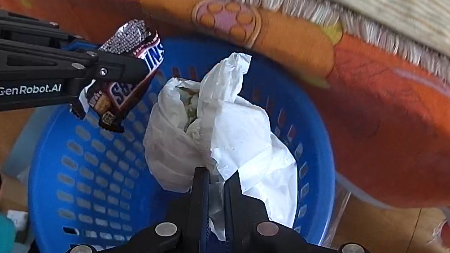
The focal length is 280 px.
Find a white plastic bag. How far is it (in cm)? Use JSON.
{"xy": [230, 137], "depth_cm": 12.2}
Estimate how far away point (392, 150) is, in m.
0.196
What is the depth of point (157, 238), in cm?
7.3
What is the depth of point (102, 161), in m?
0.301
